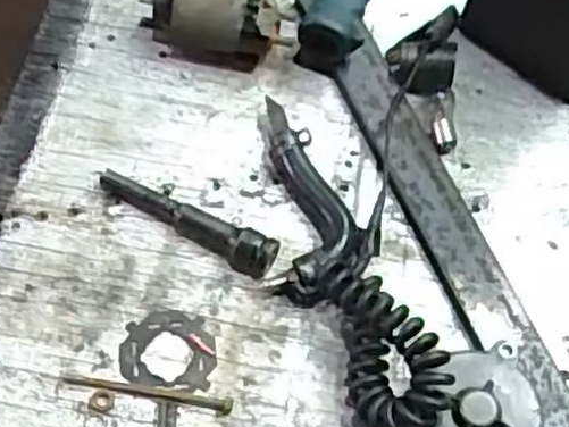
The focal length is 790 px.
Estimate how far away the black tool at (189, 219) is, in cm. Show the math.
Edge pixels: (99, 178), (273, 264)
Actual size across the view ~ 12.6 cm
Size in the image = sqrt((273 - 99)**2 + (264 - 178)**2) = 194 px
Depth = focal length * actual size / size in the image = 790 * 12.6 / 194 = 51.3 cm
